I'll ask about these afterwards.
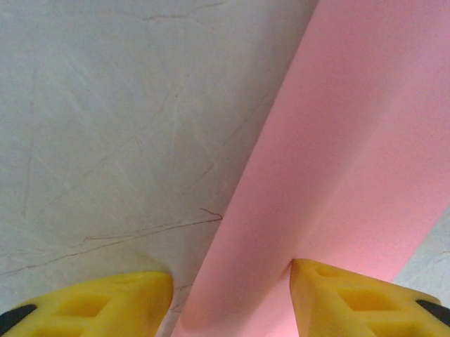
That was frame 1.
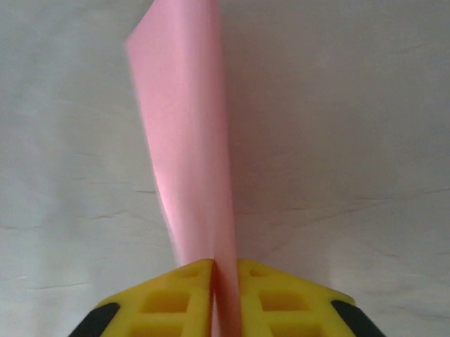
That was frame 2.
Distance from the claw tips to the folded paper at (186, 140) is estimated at 74 millimeters.
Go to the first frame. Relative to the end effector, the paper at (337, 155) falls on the right.
